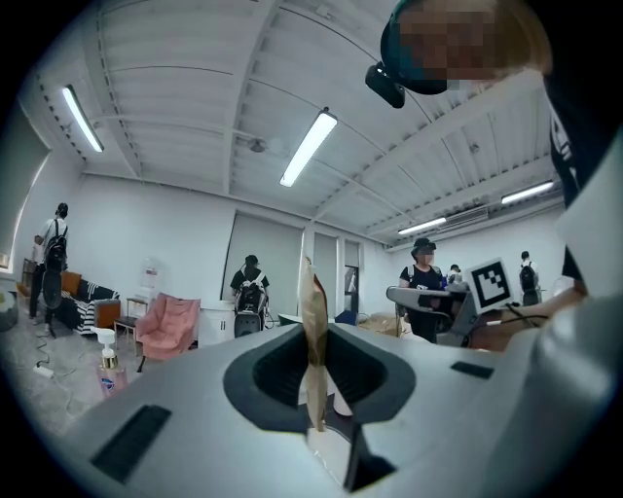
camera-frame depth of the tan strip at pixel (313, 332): 0.09 m
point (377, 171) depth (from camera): 1.86 m
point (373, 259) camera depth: 4.37 m
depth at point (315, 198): 2.93 m
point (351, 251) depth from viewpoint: 4.14 m
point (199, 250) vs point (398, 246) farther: point (398, 246)
